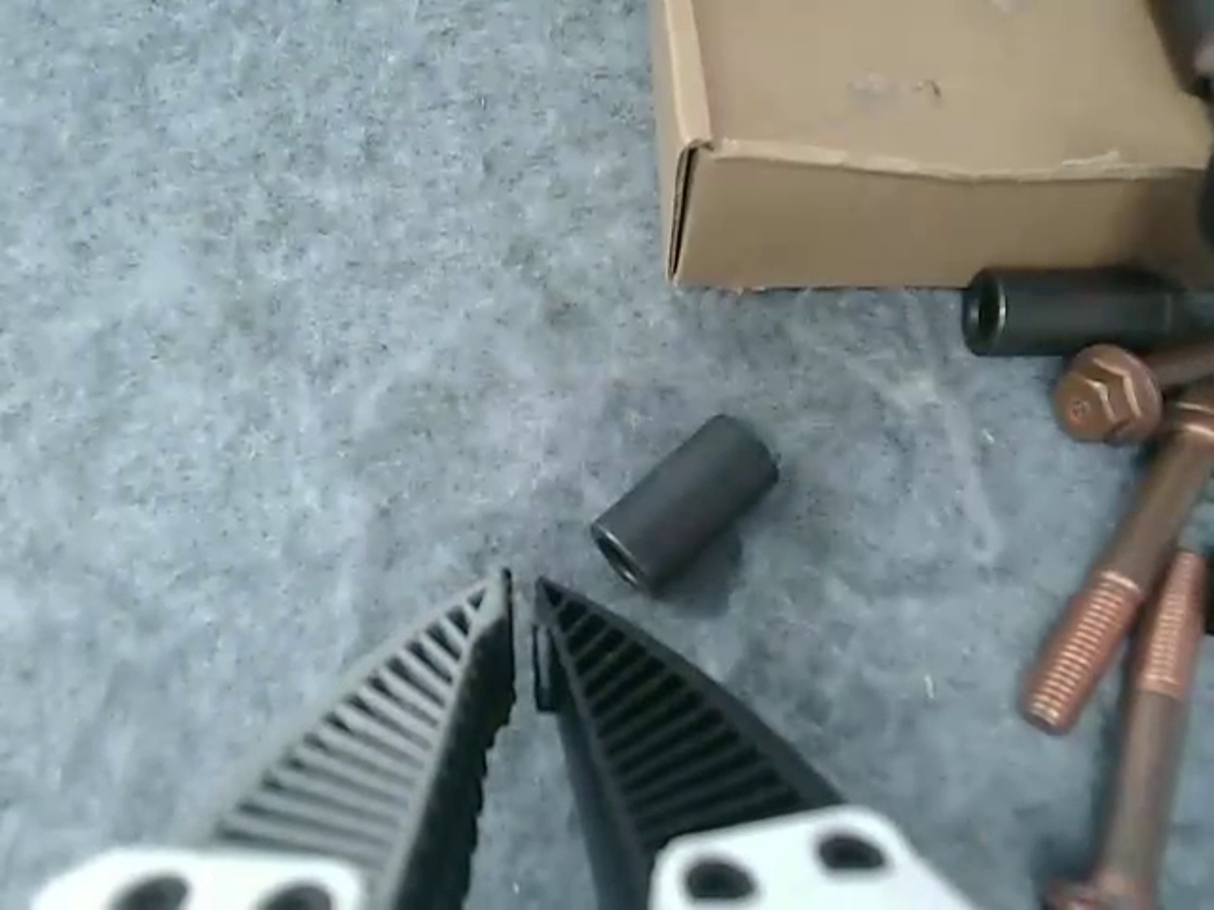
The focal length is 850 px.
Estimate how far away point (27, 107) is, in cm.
21.9
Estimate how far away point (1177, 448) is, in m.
0.160
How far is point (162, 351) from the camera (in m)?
0.189
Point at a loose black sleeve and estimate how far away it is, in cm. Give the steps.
Position in the image: (685, 503)
Edge pixels: (654, 466), (718, 536)
Span in the image = √((718 - 654)² + (536 - 466)²) = 95 px
Physical span ≈ 1.7 cm
Depth = focal length × physical span / span in the image = 850 × 1.7 / 95 = 15.2 cm
